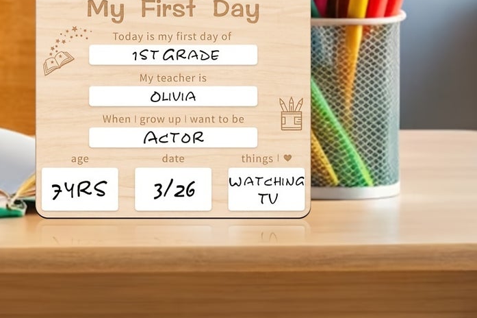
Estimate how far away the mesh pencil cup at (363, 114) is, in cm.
187.3
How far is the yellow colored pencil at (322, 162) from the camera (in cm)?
187.5
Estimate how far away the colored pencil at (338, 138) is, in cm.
187.2
